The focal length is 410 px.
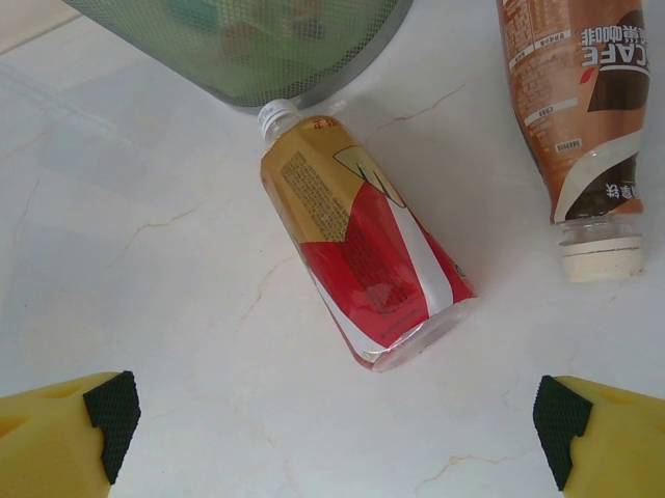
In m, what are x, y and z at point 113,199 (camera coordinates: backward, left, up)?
(-0.405, 0.216, 0.049)

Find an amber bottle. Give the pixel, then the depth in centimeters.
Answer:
(364, 259), 19.4 centimeters

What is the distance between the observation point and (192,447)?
0.297 m

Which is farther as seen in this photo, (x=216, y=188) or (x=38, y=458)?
(x=216, y=188)

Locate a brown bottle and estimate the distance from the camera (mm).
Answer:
[572, 125], 181 mm

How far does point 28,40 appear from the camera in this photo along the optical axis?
23.28 inches

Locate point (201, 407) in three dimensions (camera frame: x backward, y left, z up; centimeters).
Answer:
(-30.2, 9.6, -11.8)

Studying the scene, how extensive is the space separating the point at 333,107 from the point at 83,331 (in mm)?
310

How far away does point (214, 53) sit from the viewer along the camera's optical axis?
24.8cm

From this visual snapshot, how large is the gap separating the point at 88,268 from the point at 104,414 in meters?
0.373

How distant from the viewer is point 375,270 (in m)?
0.189

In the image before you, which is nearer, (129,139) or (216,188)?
(216,188)

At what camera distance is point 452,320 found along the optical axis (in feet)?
0.657

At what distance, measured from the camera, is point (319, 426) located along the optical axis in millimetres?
256

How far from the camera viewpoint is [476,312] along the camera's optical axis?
22.7cm

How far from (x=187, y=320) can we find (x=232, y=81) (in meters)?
0.184

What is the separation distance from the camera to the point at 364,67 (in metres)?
0.297

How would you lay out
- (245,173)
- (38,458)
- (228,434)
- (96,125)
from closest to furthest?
1. (38,458)
2. (228,434)
3. (245,173)
4. (96,125)

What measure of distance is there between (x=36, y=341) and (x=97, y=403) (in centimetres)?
42.7
